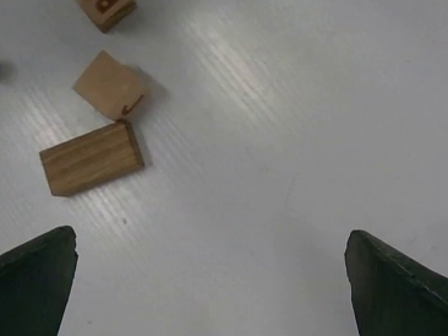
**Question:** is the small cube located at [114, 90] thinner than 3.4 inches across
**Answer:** Yes

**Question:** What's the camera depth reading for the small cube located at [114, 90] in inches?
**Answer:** Looks like 11.2 inches.

